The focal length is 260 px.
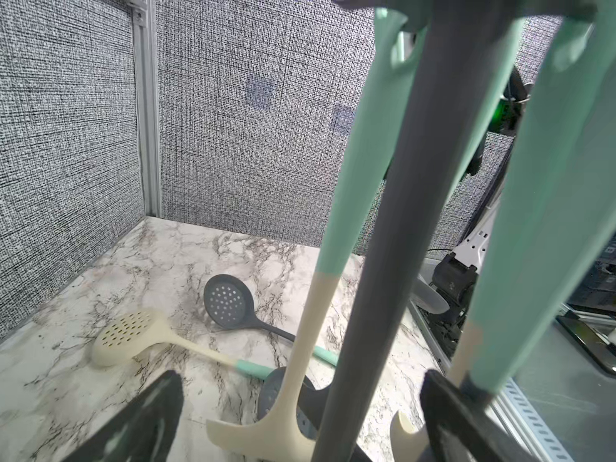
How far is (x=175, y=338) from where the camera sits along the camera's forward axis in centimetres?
36.8

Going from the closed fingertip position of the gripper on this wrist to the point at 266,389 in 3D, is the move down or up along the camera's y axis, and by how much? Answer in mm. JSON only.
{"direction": "down", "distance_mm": 137}

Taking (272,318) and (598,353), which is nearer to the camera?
(272,318)

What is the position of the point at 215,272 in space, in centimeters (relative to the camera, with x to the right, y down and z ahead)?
(-20.8, 8.7, 56.8)

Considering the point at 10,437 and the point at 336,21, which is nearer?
the point at 10,437

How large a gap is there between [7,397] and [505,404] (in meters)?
0.725

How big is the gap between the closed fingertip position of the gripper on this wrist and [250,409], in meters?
0.315

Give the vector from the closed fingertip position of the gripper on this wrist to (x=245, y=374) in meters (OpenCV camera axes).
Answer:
(-0.092, 0.153, 0.291)

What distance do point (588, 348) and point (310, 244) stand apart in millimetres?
743

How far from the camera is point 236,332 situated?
0.449 m

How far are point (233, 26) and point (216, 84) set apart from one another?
0.122 metres

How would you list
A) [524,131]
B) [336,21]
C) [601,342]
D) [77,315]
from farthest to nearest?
[601,342], [336,21], [77,315], [524,131]

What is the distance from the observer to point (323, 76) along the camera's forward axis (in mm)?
658

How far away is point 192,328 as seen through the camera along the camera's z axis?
1.412ft

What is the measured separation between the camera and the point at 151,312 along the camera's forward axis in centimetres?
39.2

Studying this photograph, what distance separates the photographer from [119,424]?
6.4cm

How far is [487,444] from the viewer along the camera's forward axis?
63 mm

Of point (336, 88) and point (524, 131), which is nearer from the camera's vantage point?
point (524, 131)

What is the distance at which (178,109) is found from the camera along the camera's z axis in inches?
26.01

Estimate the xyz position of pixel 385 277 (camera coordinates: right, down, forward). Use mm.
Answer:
(25, 14, 85)

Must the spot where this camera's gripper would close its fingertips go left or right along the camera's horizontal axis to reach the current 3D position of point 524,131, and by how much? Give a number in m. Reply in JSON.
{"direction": "right", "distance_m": 0.059}

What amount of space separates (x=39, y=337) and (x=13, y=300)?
0.075 meters

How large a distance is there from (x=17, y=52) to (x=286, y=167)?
21.00 inches

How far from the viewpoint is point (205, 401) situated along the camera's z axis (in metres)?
0.337

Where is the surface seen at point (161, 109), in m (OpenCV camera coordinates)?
(-0.381, -0.294, 0.657)

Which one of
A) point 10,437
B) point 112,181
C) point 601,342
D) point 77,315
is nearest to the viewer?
point 10,437

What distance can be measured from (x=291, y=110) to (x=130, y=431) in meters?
0.711
